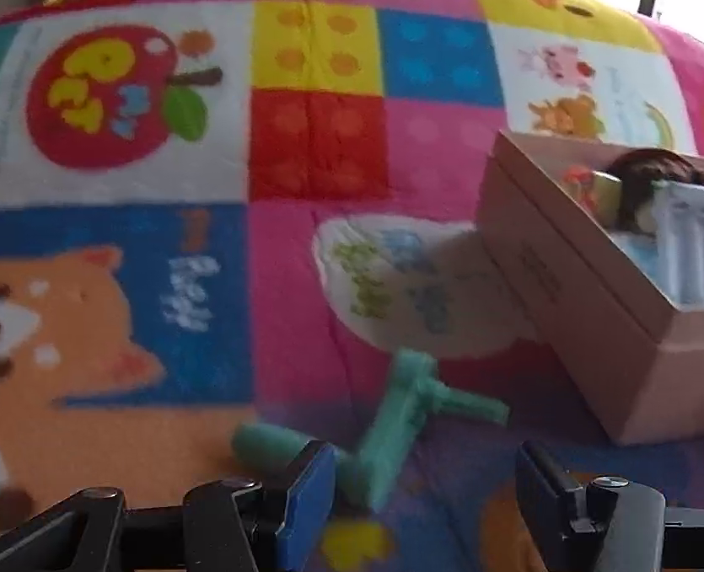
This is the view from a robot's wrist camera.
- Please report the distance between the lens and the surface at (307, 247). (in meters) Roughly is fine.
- 0.36 m.
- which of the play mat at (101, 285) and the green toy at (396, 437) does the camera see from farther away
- The play mat.
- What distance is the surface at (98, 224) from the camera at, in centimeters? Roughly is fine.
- 36 cm.
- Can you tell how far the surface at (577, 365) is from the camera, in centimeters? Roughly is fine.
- 27 cm.
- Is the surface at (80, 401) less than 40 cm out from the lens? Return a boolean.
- True
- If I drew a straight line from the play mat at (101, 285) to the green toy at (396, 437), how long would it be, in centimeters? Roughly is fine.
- 18 cm.
